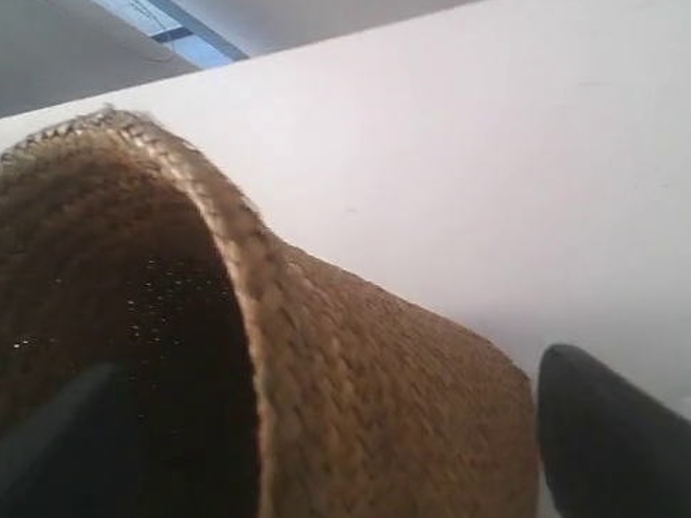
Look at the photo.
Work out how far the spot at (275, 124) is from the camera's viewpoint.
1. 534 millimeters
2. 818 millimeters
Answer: 1
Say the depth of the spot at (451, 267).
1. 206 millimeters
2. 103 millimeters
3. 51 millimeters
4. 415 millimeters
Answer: 4
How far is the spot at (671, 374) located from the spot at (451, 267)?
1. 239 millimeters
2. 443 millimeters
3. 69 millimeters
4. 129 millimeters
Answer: 4
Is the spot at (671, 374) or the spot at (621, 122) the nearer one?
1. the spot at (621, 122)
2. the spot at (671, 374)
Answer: 2
